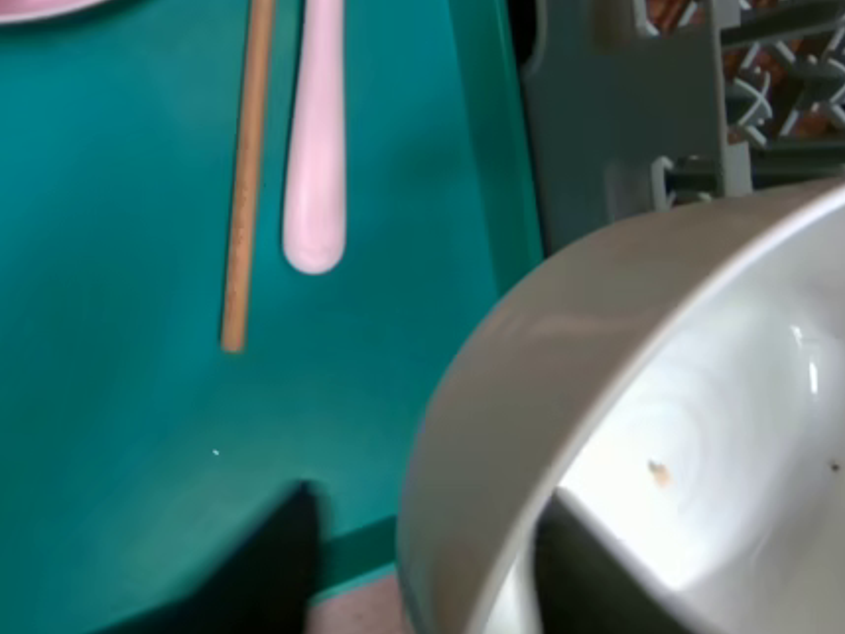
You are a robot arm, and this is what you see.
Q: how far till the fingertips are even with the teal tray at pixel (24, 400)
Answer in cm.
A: Close to 9.7cm.
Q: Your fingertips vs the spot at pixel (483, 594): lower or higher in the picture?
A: In the picture, the fingertips appear higher than the spot at pixel (483, 594).
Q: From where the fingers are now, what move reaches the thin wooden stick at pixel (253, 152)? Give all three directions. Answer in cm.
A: Estimate: 5.7cm left, 1.8cm up and 13.9cm forward.
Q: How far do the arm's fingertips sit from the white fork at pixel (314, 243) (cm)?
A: 14.2cm, roughly.
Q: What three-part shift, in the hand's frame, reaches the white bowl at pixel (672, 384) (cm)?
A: Shift 4.6cm right, 0.4cm up and 2.6cm forward.
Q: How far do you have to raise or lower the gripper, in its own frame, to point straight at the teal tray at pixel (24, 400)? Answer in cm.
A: Move 5.1cm down.
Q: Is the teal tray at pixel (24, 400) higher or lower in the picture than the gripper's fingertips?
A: The teal tray at pixel (24, 400) is higher in the picture.
